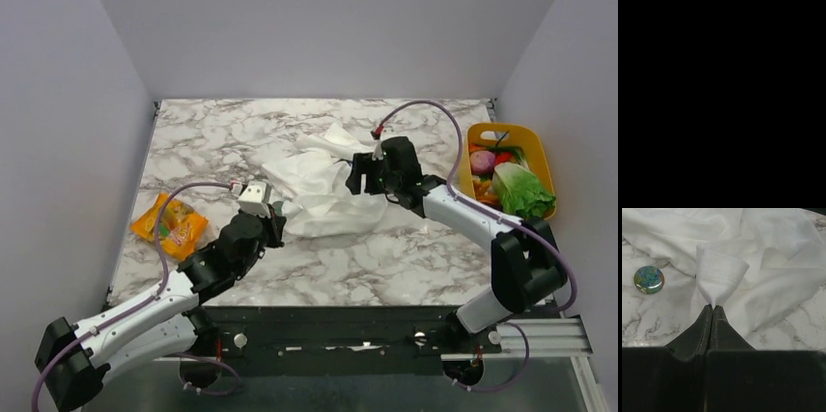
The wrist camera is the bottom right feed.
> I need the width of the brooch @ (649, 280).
4.4 centimetres
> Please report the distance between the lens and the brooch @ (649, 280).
31.6 centimetres
